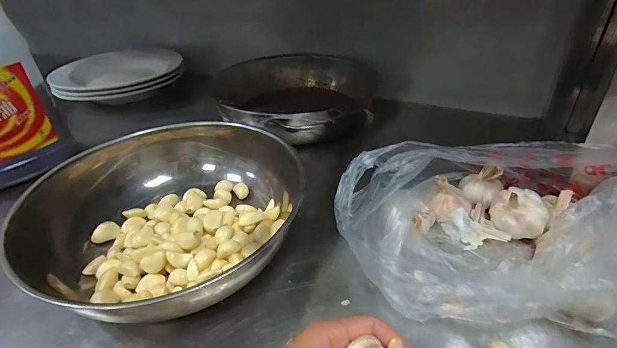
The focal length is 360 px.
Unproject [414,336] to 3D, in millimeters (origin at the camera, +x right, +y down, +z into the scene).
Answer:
(109, 167, 372)

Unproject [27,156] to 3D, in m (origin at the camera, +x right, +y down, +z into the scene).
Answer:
(-0.452, -0.028, 0.581)

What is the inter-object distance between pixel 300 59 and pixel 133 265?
0.55 meters

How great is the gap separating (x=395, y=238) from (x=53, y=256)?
401mm

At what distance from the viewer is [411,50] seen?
1.09 meters

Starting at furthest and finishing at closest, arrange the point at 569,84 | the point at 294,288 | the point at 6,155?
the point at 569,84 > the point at 6,155 > the point at 294,288

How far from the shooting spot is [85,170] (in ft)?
1.51

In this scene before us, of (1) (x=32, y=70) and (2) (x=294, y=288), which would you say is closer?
(2) (x=294, y=288)

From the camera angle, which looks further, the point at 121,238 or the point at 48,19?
the point at 48,19

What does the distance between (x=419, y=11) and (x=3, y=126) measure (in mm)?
1007

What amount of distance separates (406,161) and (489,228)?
12.7 centimetres

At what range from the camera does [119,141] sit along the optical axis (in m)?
0.51

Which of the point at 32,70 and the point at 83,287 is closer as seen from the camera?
the point at 83,287

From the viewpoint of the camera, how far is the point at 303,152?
2.167 feet

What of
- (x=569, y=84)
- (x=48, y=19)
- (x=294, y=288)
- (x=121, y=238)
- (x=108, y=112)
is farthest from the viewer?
(x=48, y=19)

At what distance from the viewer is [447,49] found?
1.07 meters

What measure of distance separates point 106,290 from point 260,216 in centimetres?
18.3

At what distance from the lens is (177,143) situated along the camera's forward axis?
0.53 metres

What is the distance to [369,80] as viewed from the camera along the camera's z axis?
715 mm

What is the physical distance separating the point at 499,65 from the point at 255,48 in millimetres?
701

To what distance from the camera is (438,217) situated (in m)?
0.46

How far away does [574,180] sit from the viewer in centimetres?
44.9

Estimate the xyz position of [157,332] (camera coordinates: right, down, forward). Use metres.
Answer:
(-0.152, 0.158, 0.361)
